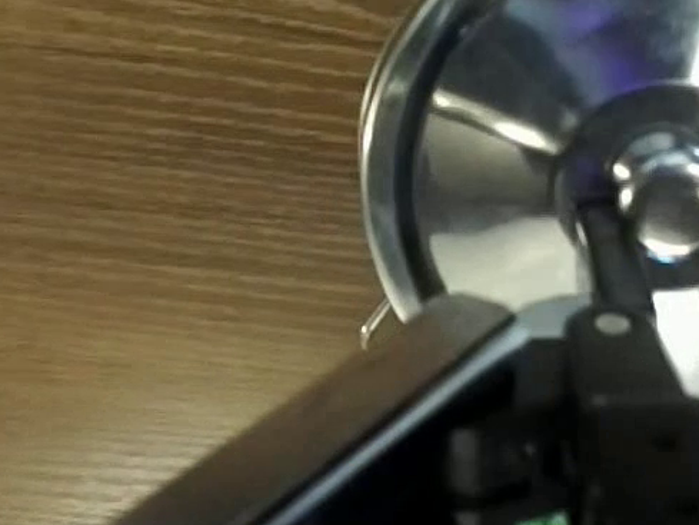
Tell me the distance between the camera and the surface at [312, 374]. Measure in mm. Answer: The surface at [312, 374] sits about 279 millimeters away.
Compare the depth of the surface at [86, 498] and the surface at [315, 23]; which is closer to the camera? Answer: The surface at [315, 23], by the look of it.
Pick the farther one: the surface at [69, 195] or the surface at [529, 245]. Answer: That would be the surface at [69, 195].
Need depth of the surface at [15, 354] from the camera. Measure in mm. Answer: I'd say 293 millimeters.
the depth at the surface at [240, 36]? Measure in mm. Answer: 246 millimeters or so.
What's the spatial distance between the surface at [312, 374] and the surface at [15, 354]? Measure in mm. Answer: Around 78 millimeters, point to point.
